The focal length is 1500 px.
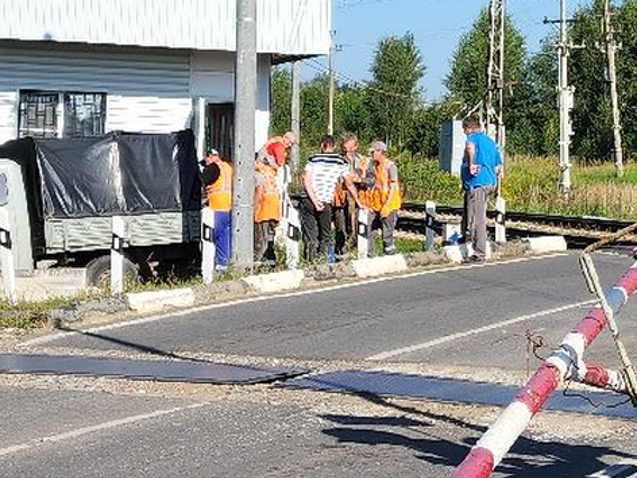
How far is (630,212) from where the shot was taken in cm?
3580

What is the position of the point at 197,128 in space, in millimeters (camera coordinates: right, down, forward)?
(-2447, -2239, 30686)

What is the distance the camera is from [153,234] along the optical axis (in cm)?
2167

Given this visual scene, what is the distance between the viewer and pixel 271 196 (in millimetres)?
21388

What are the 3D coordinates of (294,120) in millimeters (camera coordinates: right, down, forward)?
(-670, -3371, 42857)

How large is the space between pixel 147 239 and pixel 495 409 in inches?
479

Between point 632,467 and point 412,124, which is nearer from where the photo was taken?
point 632,467

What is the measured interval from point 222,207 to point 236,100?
74.5 inches

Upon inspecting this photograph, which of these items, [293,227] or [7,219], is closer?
[7,219]

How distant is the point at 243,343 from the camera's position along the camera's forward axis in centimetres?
1382

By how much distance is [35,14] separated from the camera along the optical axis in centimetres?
2887

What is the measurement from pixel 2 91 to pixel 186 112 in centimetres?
365

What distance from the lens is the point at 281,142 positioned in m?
22.3

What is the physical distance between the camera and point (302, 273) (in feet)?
62.1

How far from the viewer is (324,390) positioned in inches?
431

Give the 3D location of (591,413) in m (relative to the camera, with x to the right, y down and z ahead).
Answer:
(1.81, 1.16, 9.88)

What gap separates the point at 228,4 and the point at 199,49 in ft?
3.58

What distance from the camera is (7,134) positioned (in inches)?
1155

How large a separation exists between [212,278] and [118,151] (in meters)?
3.75

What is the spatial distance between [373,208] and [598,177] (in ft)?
105

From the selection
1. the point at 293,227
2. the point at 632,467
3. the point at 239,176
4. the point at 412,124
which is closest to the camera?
the point at 632,467

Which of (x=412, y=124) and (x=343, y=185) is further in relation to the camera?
(x=412, y=124)

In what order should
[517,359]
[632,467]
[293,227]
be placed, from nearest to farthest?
1. [632,467]
2. [517,359]
3. [293,227]
